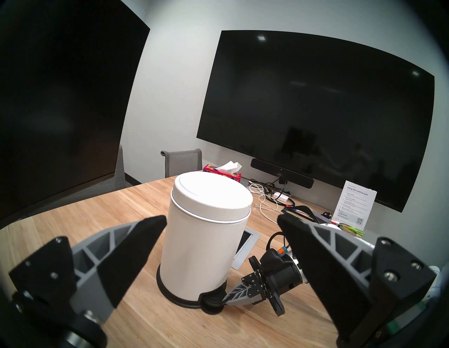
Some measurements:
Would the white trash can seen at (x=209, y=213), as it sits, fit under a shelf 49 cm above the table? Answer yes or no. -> Yes.
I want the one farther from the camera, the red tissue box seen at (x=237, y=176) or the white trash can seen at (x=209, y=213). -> The red tissue box.
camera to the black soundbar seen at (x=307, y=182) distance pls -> Approx. 113.1 cm.
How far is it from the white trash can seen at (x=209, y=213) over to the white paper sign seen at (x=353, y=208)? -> Approx. 110.8 cm.
